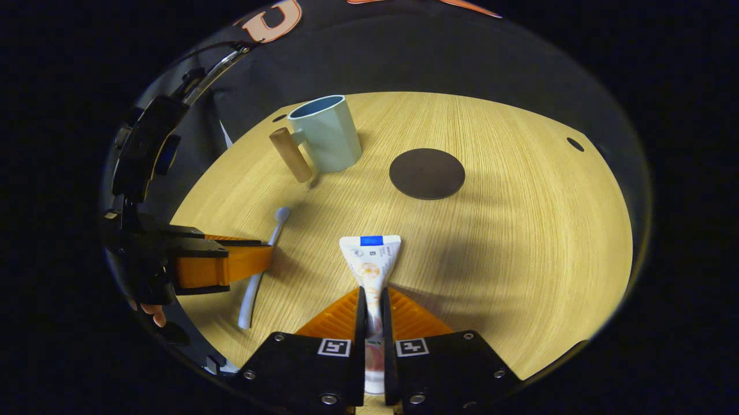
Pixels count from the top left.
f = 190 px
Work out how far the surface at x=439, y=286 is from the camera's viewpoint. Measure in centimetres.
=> 13.9 centimetres
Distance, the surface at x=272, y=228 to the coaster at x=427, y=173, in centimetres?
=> 20.9 centimetres
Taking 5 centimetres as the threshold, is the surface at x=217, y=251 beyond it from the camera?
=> yes
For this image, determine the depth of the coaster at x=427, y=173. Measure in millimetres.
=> 210 millimetres
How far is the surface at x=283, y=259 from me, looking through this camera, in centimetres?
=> 18.3 centimetres
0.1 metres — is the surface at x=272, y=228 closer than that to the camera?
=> no
